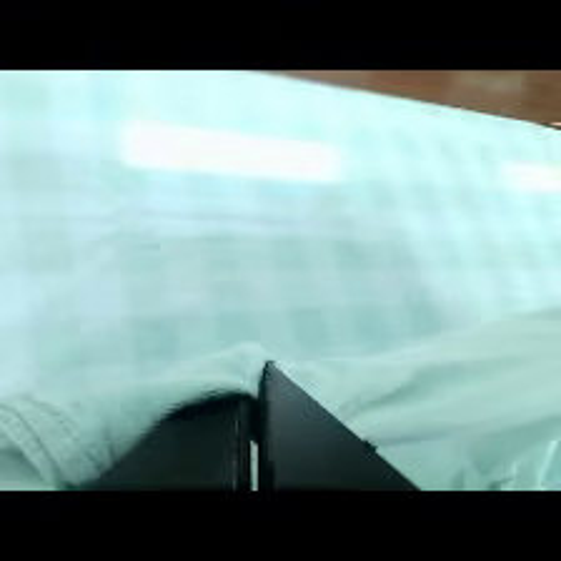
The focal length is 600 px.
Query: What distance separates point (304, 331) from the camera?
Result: From where the picture was taken, point (304, 331) is about 546 mm away.
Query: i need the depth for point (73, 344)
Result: From the lens, point (73, 344) is about 446 mm away.
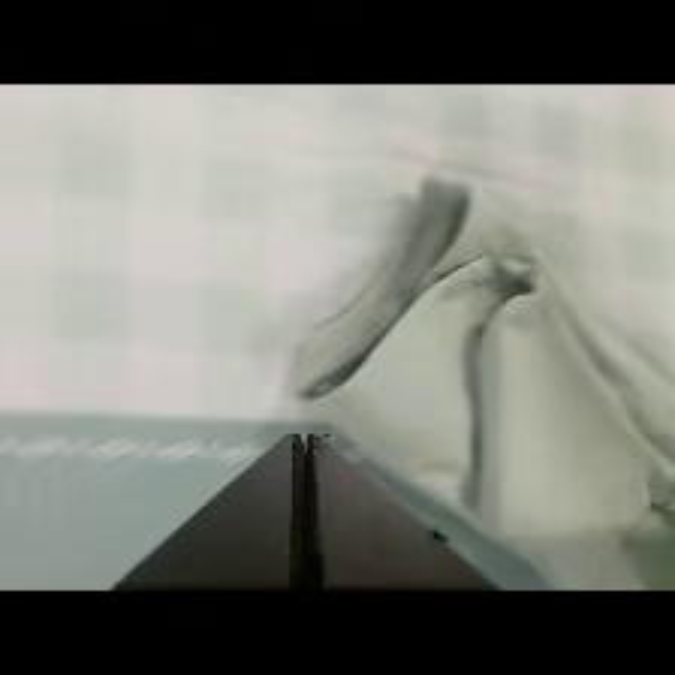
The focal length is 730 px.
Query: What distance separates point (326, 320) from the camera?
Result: From where the picture was taken, point (326, 320) is about 422 mm away.
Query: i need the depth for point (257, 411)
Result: From the lens, point (257, 411) is about 401 mm away.
